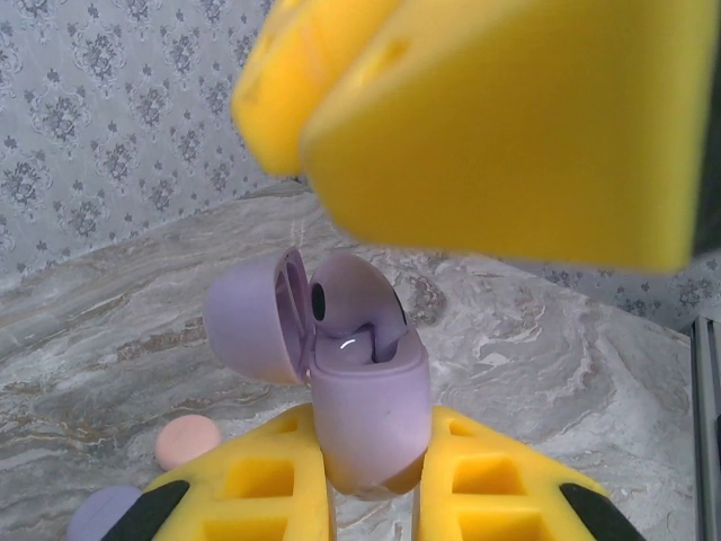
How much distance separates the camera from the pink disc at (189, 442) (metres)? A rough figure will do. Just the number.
0.34
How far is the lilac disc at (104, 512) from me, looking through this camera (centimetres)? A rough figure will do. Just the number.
29
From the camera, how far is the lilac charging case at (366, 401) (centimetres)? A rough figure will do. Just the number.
7
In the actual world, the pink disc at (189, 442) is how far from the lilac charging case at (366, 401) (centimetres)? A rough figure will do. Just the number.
33
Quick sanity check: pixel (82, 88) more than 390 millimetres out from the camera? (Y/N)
Y
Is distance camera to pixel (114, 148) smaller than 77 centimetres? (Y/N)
Y
